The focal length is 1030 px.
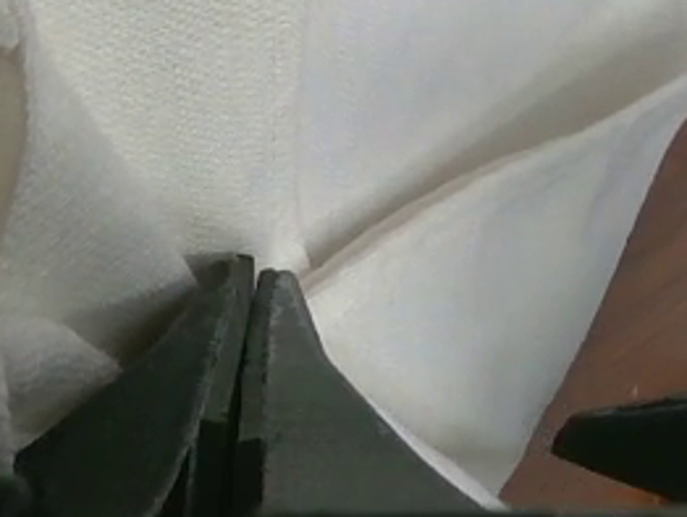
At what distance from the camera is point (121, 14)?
0.116 meters

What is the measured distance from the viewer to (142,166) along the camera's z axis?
0.126 meters

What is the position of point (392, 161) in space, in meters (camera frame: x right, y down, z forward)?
(0.008, -0.017, 0.174)

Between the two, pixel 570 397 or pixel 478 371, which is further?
pixel 570 397

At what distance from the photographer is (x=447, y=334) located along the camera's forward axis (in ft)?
0.657

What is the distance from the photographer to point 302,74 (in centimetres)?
14.6

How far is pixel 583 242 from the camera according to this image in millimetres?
234

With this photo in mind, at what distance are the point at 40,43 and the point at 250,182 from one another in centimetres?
4.2

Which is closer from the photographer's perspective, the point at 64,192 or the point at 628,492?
the point at 64,192

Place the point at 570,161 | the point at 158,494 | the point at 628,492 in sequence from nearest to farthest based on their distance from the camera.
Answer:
the point at 158,494 < the point at 570,161 < the point at 628,492

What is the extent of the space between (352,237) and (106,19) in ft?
0.228

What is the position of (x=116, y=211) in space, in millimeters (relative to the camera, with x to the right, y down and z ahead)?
(-27, -6, 120)

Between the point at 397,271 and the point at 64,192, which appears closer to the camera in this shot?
the point at 64,192

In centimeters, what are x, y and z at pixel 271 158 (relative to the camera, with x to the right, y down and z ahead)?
(-1.0, -1.4, 14.4)

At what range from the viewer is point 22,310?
0.114 metres

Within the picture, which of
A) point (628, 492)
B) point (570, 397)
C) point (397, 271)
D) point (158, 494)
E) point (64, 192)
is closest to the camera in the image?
point (158, 494)

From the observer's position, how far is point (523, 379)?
233 mm

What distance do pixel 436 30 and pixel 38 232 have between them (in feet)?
0.278

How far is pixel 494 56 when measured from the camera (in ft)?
0.615

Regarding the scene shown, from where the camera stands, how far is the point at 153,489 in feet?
0.245

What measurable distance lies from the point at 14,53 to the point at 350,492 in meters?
0.059

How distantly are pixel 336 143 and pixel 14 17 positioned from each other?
0.066 metres

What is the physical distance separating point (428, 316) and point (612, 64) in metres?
0.075
